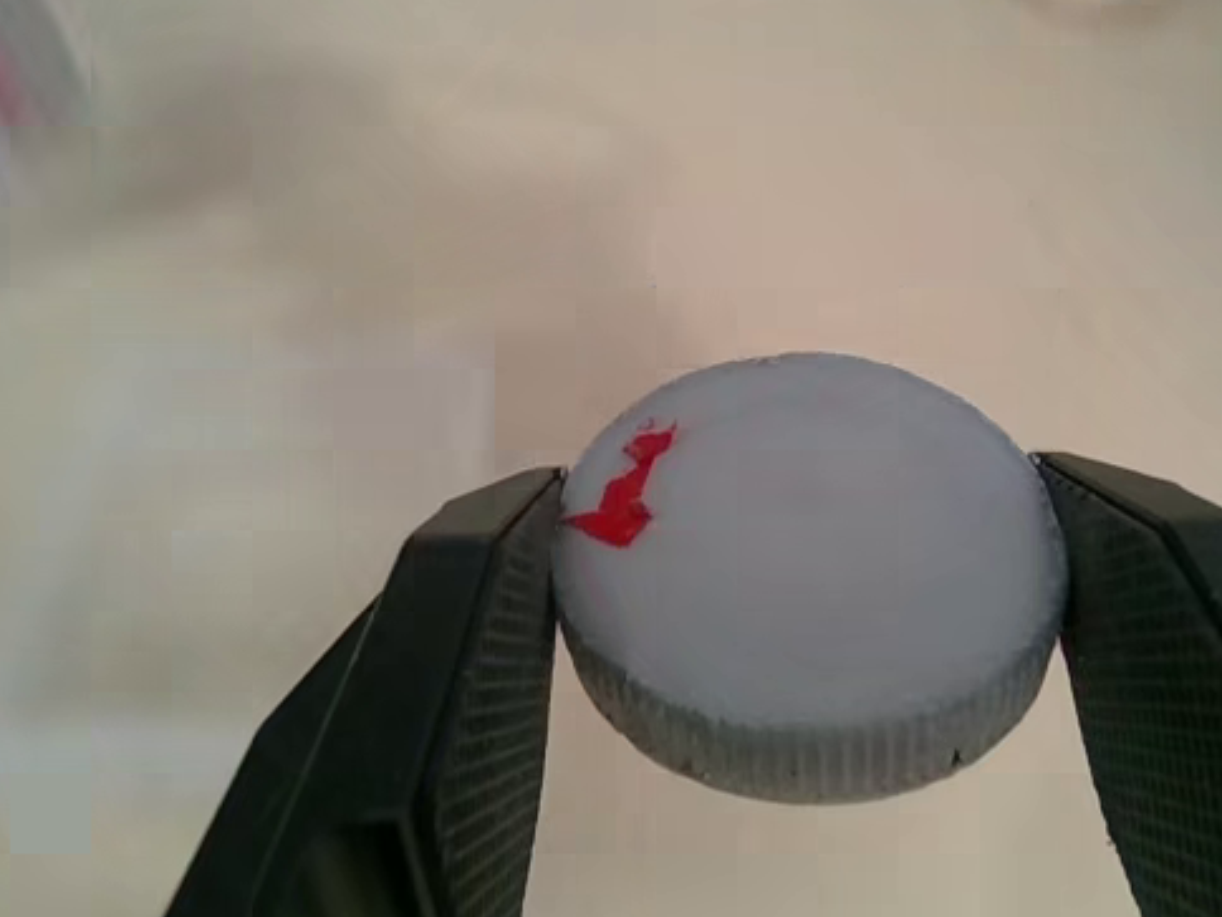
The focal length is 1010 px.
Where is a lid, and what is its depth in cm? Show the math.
Location: (804, 577)
Edge pixels: (554, 578), (1066, 578)
Size in the image = 1066 - 554 = 512 px
Actual size ≈ 4.6 cm
Distance = focal length * actual size / size in the image = 1010 * 4.6 / 512 = 9.1 cm
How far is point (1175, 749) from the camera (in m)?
0.071
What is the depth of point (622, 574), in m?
0.089
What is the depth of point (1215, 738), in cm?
6.6
